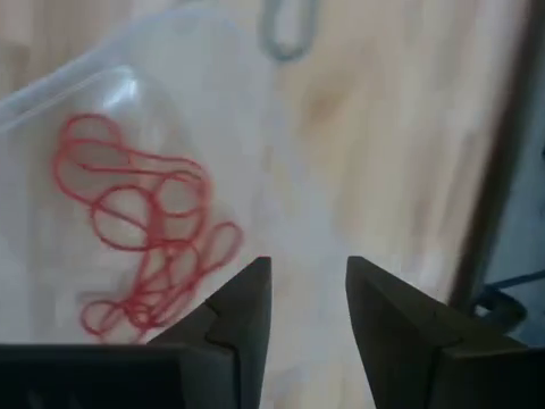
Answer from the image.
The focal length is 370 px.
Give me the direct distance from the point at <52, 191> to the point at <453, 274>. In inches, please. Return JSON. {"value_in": 14.0}
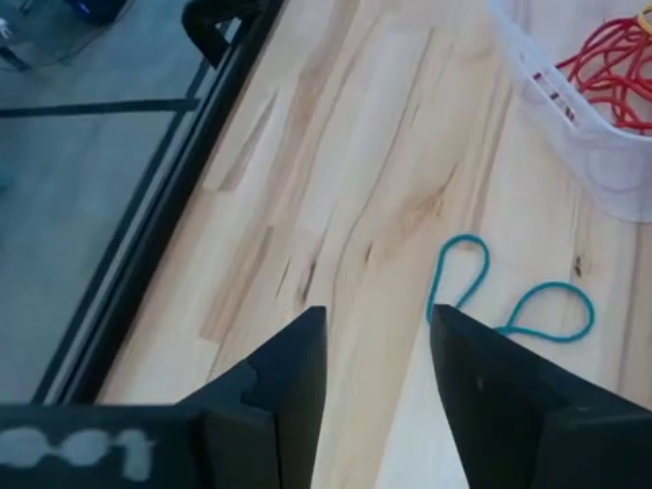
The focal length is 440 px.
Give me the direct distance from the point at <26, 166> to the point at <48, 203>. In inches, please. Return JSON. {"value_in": 18.7}
